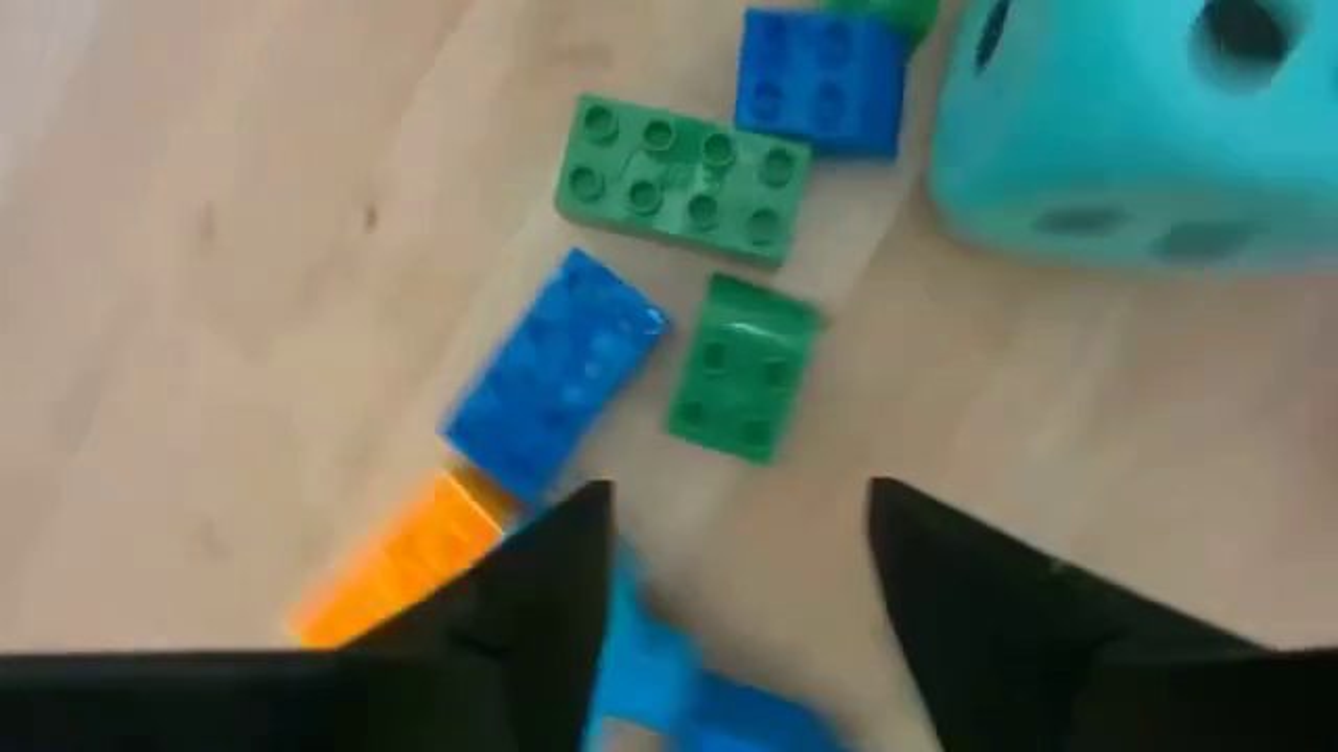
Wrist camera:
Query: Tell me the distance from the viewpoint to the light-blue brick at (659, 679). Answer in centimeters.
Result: 18.5
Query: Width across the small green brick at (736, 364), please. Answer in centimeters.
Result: 3.0
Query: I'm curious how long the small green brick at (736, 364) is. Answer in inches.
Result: 1.8
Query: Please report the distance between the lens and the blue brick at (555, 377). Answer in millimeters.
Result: 182
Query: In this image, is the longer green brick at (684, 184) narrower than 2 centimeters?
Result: no
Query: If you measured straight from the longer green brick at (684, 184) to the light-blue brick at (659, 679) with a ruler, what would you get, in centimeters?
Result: 13.4
